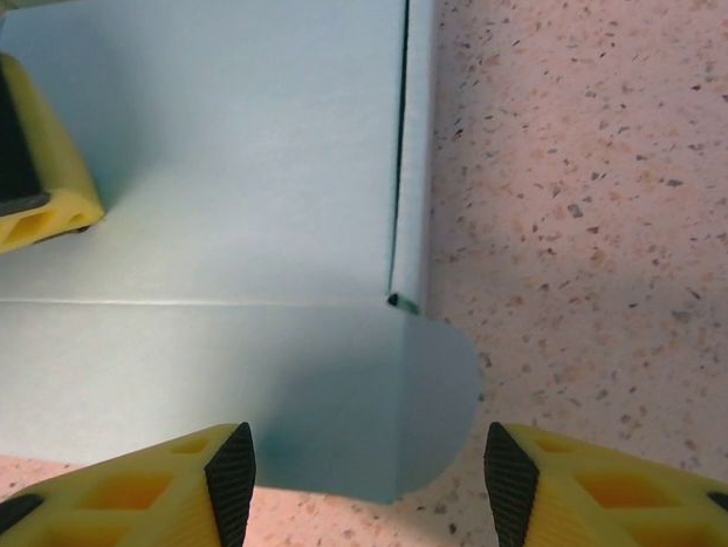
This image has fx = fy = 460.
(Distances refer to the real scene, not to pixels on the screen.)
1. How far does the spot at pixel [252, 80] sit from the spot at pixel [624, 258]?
11.6 centimeters
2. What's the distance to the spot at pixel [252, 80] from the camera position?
12.7 centimeters
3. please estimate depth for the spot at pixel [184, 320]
11.3 centimeters
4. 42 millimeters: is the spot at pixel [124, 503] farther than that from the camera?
yes
